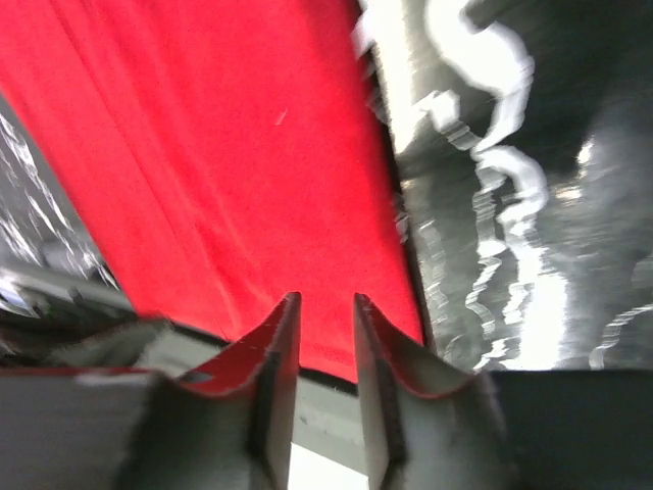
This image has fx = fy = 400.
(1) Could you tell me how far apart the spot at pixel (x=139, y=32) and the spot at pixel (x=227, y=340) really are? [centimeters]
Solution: Around 22.7 centimeters.
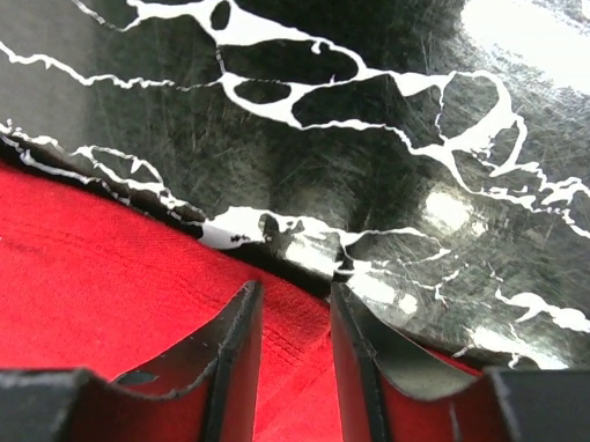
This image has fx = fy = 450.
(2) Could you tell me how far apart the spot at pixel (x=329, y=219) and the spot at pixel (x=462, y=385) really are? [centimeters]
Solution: Around 7.5 centimeters.
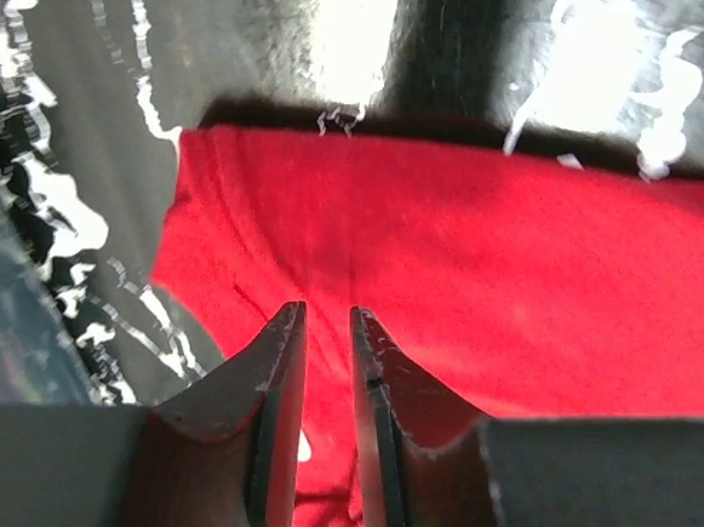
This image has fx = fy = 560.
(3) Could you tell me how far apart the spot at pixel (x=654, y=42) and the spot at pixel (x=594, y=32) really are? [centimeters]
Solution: Around 1.3 centimeters.
